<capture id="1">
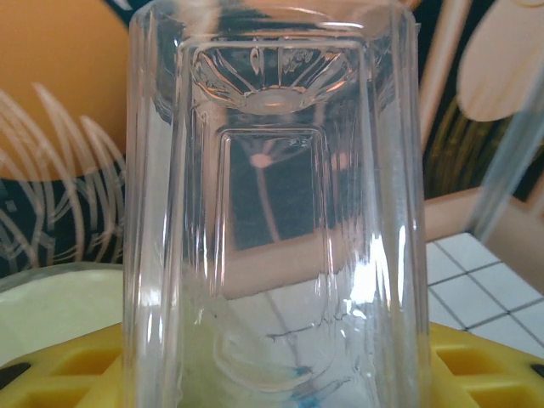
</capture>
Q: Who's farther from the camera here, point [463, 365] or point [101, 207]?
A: point [101, 207]
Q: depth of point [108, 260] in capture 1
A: 49.1 centimeters
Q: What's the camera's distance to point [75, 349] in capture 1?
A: 7.1 centimeters
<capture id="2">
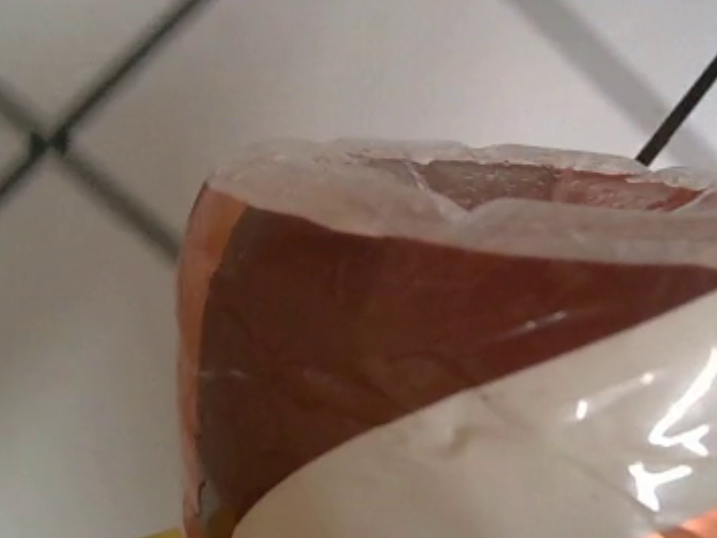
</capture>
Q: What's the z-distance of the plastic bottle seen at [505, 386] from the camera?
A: 5.2 centimeters
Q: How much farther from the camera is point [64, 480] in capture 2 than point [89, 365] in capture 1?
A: 9.3 centimeters
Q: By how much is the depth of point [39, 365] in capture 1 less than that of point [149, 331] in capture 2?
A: 10.6 centimeters
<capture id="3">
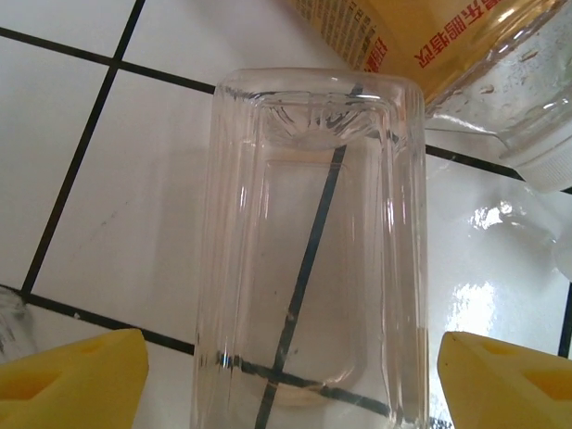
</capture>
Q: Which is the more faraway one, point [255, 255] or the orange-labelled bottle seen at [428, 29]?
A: point [255, 255]
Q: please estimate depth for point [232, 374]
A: 13.4 centimeters
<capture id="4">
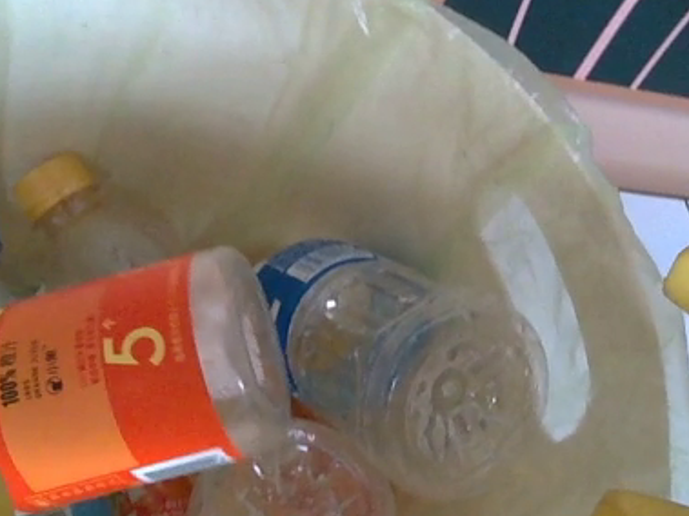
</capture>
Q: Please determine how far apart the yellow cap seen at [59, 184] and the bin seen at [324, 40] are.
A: 12.6 centimeters
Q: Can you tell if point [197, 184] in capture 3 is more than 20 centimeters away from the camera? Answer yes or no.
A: no
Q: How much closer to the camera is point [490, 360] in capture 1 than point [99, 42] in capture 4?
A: 19.9 centimeters
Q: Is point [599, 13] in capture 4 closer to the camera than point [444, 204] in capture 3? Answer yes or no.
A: no
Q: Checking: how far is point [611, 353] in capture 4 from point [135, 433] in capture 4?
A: 12.8 centimeters
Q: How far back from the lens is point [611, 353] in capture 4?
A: 20.0 centimeters
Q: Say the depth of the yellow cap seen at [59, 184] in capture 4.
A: 29.6 centimeters
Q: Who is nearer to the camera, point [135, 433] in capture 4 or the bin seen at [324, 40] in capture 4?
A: point [135, 433] in capture 4
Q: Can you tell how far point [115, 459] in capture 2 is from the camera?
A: 16.7 centimeters
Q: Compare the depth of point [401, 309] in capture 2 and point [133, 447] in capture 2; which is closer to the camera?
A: point [401, 309] in capture 2
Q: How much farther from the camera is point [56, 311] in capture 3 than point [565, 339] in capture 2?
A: 8.5 centimeters
